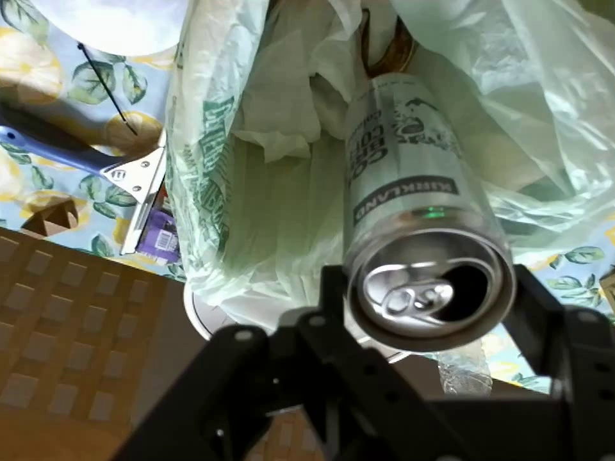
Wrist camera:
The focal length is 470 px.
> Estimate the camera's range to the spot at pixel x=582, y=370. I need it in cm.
approx. 9.1 centimeters
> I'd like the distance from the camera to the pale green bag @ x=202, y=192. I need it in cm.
approx. 29.0 centimeters
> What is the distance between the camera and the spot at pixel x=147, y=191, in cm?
approx. 55.4 centimeters
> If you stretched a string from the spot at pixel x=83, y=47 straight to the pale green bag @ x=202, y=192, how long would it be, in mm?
approx. 256 millimeters
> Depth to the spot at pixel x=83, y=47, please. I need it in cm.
approx. 44.8 centimeters
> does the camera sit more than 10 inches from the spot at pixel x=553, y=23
no
